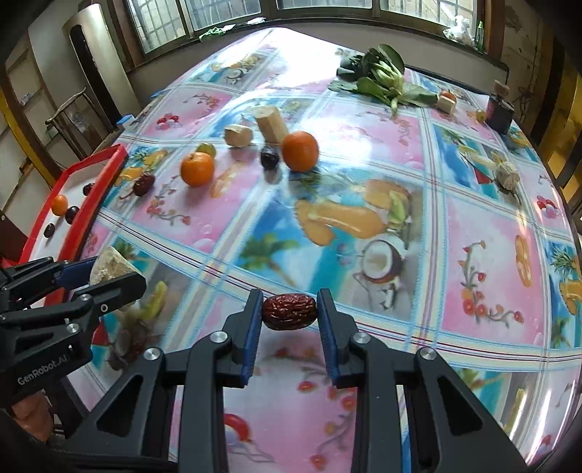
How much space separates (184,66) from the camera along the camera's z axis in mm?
1111

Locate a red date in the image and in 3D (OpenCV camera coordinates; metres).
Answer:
[289,311], at (0.001, 0.036, 0.109)

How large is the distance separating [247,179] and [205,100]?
0.781 ft

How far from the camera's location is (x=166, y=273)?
0.524ft

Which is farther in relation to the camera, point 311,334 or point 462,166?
point 462,166

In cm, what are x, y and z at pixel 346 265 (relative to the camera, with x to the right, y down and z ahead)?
(3.9, 1.7, 14.7)

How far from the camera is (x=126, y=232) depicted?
0.631 feet

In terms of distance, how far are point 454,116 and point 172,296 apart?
0.438m

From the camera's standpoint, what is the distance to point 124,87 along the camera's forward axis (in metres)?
1.123

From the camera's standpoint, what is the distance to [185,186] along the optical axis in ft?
0.699

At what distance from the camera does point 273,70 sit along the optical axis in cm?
34.1

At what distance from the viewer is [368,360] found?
2.52 inches

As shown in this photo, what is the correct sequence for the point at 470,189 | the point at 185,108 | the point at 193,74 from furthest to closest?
the point at 193,74 > the point at 185,108 > the point at 470,189

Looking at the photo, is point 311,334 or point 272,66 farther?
point 272,66

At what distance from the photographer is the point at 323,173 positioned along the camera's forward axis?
0.636 feet

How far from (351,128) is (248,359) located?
0.813ft

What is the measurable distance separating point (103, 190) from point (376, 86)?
42.1 centimetres

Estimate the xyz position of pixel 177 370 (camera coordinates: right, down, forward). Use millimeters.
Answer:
(-39, 46, 62)
